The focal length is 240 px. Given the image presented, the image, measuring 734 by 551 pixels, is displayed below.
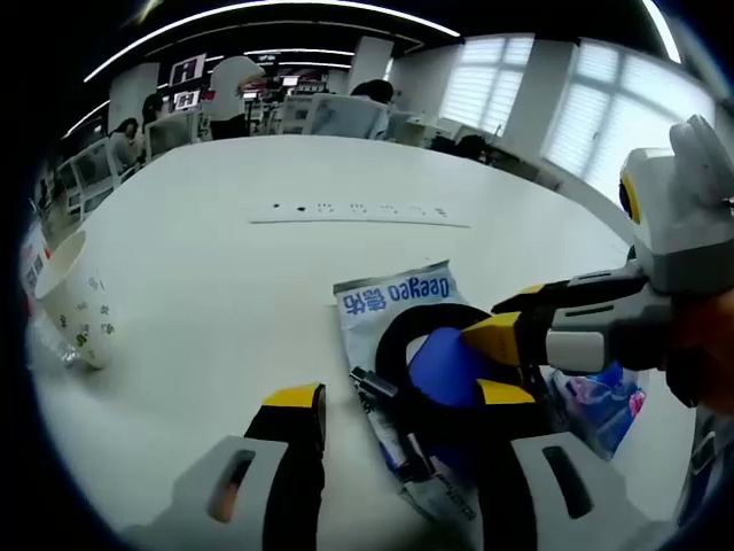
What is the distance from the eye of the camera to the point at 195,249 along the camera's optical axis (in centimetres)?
17.9

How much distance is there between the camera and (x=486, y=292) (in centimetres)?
22.6

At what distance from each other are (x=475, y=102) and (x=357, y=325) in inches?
155.01

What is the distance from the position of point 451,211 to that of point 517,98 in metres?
3.10

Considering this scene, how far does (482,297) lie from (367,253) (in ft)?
0.38

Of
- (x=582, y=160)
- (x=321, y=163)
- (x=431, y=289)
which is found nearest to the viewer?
(x=431, y=289)

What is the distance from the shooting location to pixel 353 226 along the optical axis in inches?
10.27

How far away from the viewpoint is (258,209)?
0.824 feet

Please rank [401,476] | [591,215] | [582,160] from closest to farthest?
[401,476]
[591,215]
[582,160]

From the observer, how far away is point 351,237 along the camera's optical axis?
245 millimetres

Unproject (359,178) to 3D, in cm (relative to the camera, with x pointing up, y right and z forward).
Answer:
(17.8, -5.5, 38.6)

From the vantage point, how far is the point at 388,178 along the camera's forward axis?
0.41m

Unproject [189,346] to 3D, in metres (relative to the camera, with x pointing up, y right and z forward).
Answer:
(-0.041, -0.133, 0.115)

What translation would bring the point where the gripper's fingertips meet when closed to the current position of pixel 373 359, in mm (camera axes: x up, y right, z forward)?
(5, -8, 15)

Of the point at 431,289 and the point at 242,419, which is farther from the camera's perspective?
the point at 431,289

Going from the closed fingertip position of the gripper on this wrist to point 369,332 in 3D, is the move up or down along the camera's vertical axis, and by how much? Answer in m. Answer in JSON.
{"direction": "up", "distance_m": 0.020}

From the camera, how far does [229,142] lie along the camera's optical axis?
0.51 m

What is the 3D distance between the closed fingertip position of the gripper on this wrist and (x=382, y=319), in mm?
44

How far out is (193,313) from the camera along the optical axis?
0.13 metres

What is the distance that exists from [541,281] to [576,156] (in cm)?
244.4

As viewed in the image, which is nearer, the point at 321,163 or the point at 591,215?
the point at 321,163

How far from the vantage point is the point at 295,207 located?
270mm

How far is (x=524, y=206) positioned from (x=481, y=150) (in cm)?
197.2

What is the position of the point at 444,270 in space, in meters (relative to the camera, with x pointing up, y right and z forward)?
(0.011, 0.043, 0.198)

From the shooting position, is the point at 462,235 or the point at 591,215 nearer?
the point at 462,235

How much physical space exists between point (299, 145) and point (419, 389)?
2.063 ft

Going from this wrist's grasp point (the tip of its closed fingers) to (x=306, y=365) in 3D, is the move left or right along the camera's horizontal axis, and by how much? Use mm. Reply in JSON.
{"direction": "left", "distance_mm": 48}
